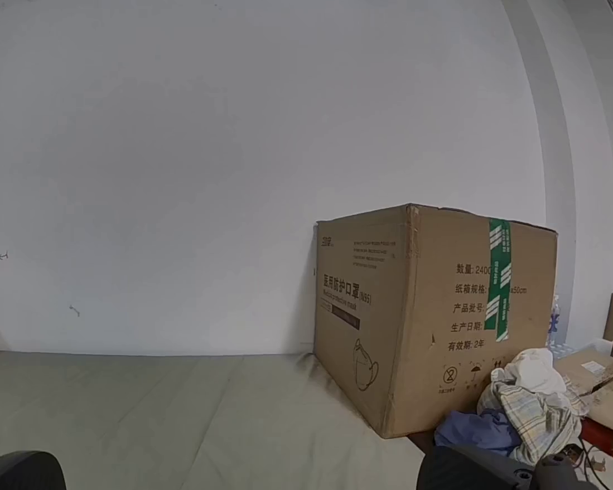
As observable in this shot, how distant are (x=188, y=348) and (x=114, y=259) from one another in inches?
16.97

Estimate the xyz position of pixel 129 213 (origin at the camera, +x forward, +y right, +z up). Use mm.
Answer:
(1014, -625, 132)

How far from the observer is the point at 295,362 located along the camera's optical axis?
1054 millimetres

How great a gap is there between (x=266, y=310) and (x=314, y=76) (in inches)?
37.41

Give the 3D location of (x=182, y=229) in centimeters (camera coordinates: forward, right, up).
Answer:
(106.7, -43.7, 6.4)

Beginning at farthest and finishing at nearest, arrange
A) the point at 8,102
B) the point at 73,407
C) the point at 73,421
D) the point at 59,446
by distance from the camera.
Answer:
the point at 8,102 > the point at 73,407 > the point at 73,421 > the point at 59,446

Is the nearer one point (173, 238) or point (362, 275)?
point (362, 275)

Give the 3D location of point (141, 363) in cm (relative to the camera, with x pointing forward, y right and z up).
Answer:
(91.4, -55.2, -39.3)

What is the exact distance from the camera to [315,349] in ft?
3.75

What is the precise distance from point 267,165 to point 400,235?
2.189 ft

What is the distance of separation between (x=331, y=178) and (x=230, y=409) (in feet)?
2.91

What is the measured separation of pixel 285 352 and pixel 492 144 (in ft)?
4.77

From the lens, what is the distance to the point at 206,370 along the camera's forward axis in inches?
36.15

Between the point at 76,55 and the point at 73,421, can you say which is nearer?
the point at 73,421

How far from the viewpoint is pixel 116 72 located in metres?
0.99

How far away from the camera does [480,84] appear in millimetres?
1457

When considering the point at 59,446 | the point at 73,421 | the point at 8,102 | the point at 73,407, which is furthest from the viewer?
the point at 8,102

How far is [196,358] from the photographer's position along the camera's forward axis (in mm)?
1016

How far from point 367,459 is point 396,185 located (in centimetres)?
104.1

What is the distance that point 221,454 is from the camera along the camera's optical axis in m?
0.50

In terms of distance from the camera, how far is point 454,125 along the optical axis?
4.549 ft

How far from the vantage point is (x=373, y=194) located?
1.26m

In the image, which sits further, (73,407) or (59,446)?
(73,407)
